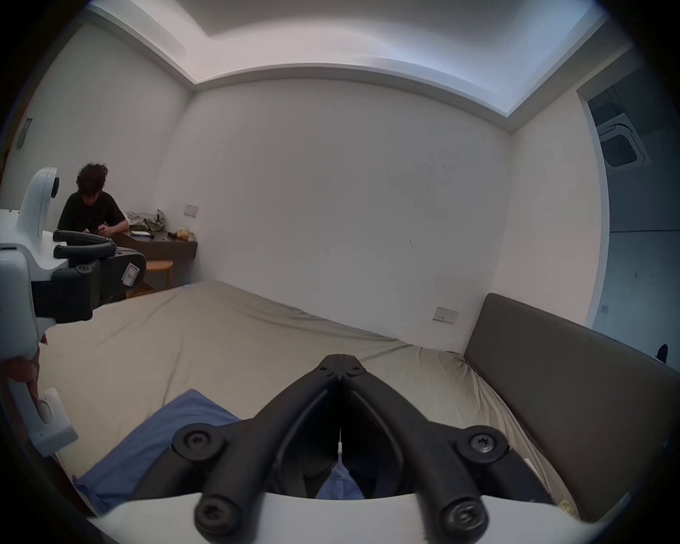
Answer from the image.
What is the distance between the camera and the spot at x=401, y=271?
Approx. 1.3 meters
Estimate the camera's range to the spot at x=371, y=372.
Approx. 0.9 meters
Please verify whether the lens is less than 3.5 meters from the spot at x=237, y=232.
Yes
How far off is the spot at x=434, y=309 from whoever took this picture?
Approx. 1.3 meters
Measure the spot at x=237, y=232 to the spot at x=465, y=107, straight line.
Approx. 2.0 meters
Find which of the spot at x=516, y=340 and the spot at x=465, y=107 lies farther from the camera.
The spot at x=465, y=107
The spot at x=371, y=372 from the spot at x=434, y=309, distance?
Approx. 0.7 meters
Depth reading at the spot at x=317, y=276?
Approx. 1.4 meters
